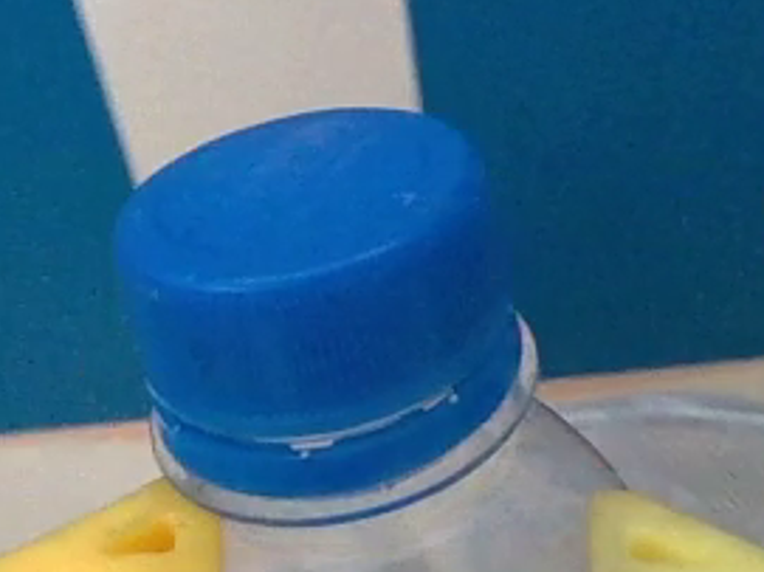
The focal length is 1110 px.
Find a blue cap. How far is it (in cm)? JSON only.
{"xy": [308, 263], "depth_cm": 7.7}
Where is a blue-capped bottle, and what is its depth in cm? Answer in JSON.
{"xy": [339, 364], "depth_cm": 7.8}
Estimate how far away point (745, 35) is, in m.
0.433
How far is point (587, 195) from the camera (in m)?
0.476
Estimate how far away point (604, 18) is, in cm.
42.7
